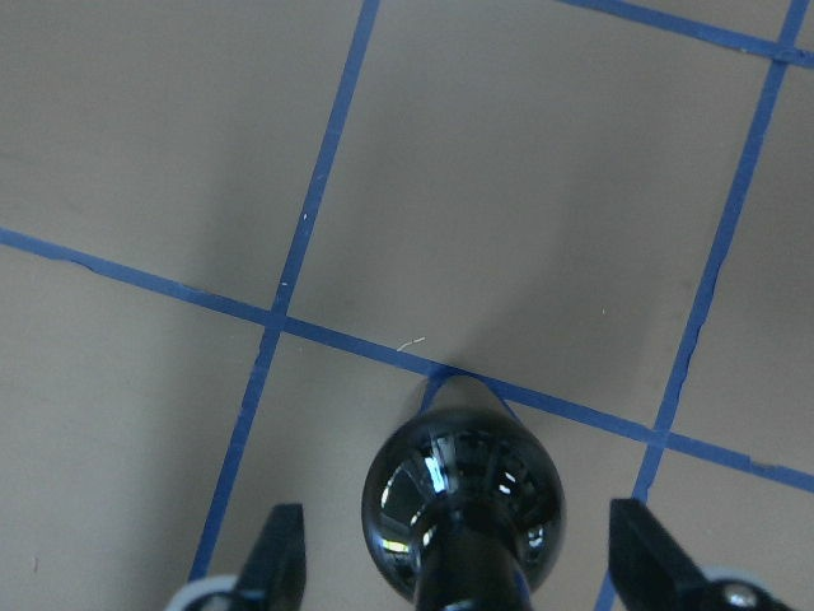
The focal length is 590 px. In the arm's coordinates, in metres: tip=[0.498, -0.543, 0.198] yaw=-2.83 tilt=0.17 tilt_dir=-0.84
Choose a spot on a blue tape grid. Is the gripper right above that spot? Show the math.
Blue tape grid: pixel (275, 318)
Spot straight below the gripper: (454, 493)
Gap right in the picture: about -0.109 m
Gap up in the picture: about 0.066 m
Picture right, in the arm's axes = (cos(yaw), sin(yaw)) = (cos(-2.83), sin(-2.83)) = (-0.952, -0.307)
Picture up, in the arm's axes = (-sin(yaw), cos(yaw)) = (0.307, -0.952)
Move = gap right * picture right + gap up * picture up = -0.109 * (-0.952, -0.307) + 0.066 * (0.307, -0.952) = (0.124, -0.029) m
Goal = tip + move = (0.498, -0.543) + (0.124, -0.029) = (0.622, -0.572) m
Length of the move = sqrt(0.124^2 + (-0.029)^2) = 0.127 m
Lined up (within 0.02 m)? 0.127 >= 0.02, so no
